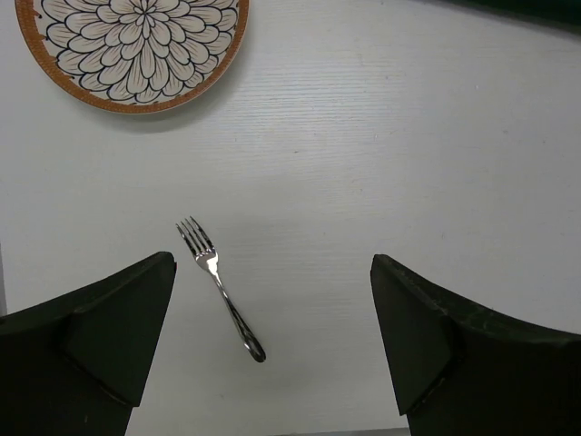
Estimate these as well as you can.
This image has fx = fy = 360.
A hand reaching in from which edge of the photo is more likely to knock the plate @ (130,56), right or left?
left

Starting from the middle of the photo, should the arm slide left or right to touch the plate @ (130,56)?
left

